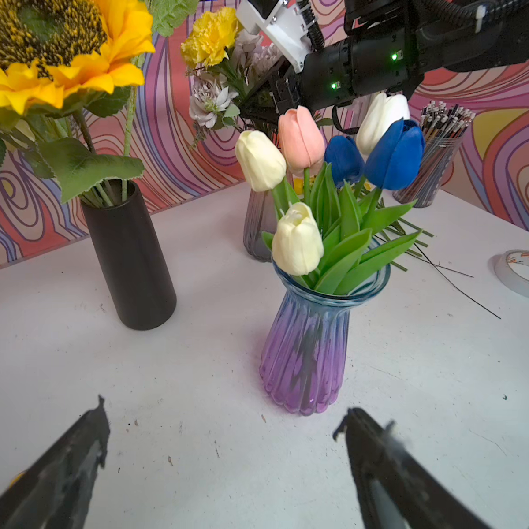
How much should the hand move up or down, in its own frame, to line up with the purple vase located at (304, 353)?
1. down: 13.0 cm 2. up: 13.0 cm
1. down: 13.0 cm
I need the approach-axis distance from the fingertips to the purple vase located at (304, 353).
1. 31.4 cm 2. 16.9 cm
2. 16.9 cm
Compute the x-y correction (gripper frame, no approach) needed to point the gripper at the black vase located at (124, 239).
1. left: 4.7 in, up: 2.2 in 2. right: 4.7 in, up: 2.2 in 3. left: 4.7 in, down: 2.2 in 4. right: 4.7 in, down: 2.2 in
3. left: 4.7 in, down: 2.2 in
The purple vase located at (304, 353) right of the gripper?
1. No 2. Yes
2. Yes
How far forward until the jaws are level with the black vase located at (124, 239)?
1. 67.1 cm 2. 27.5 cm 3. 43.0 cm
2. 27.5 cm
